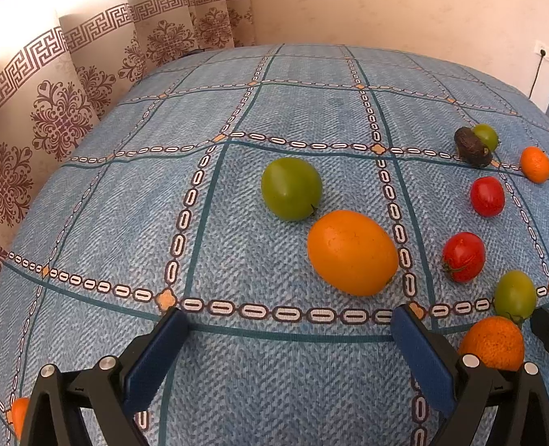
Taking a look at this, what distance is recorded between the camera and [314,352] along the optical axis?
98mm

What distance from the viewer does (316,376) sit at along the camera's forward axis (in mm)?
92

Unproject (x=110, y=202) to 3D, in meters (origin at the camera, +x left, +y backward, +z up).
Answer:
(0.132, -0.169, 0.018)

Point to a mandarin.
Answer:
[493, 343]

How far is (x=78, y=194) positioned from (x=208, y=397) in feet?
0.700

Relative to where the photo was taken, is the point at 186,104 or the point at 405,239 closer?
the point at 405,239

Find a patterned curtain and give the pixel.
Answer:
(26, 123)

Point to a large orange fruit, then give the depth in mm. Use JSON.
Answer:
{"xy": [352, 252], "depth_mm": 97}

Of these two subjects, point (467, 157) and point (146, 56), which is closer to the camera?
point (467, 157)

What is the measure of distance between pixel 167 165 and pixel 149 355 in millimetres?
152

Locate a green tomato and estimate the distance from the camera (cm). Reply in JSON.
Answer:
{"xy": [291, 188], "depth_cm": 12.4}

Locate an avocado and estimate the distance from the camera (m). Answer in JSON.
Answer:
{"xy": [473, 146], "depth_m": 0.148}

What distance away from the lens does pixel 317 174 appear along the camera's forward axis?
0.130 m

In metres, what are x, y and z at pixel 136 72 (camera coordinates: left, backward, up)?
(0.276, -0.374, 0.300)

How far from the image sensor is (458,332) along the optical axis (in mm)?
92

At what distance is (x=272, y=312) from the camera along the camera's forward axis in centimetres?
11.1

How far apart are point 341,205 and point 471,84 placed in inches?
15.37

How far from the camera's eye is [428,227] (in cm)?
13.3

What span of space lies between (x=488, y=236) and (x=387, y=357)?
0.358ft

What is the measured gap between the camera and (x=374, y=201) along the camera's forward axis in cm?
14.8

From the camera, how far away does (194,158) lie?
0.598 feet

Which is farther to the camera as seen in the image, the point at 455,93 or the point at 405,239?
the point at 455,93

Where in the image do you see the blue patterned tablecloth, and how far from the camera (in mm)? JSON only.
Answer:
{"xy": [250, 229], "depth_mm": 141}
